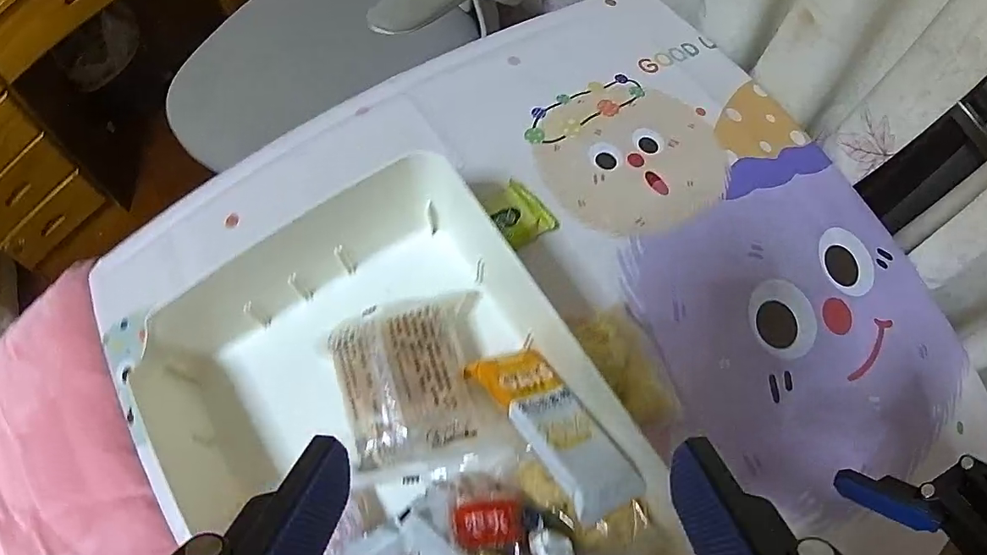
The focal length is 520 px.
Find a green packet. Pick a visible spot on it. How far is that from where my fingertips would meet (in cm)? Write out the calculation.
Where the fingertips would meet: pixel (503, 447), depth ≈ 13.1 cm
Green packet: pixel (514, 208), depth ≈ 38.3 cm
Ahead = object depth - fingertip depth = 38.3 - 13.1 = 25.2 cm
Right of the fingertips ≈ 0.8 cm
Down from the fingertips ≈ -11.1 cm
Distance = √(ahead² + right² + down²) = √(25.2² + 0.8² + (-11.1)²) = 27.5 cm
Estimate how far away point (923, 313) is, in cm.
38.2
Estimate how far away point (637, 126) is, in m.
0.431
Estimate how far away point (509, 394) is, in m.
0.302
